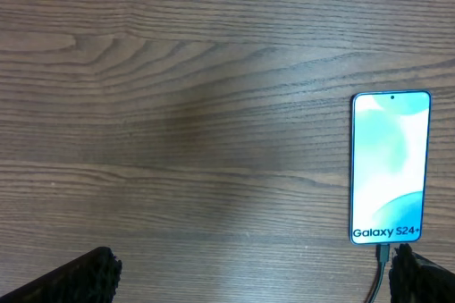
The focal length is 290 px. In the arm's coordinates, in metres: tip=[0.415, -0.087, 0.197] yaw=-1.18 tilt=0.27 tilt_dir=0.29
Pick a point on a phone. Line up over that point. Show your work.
Phone: at (391, 113)
Spot straight below the gripper: (251, 156)
Error right in the image ≈ 0.133 m
Error up in the image ≈ 0.046 m
Image right, in the arm's axes = (cos(yaw), sin(yaw)) = (cos(-1.18), sin(-1.18)) = (0.381, -0.925)
Image up, in the arm's axes = (-sin(yaw), cos(yaw)) = (0.925, 0.381)
Move = error right · image right + error up · image up = 0.133 · (0.381, -0.925) + 0.046 · (0.925, 0.381) = (0.093, -0.105) m
Target = tip + move = (0.415, -0.087) + (0.093, -0.105) = (0.508, -0.192) m
Distance to move = √(0.093² + (-0.105)²) = 0.140 m
Lined up before moving (within 0.02 m)? 0.140 ≥ 0.02, so no
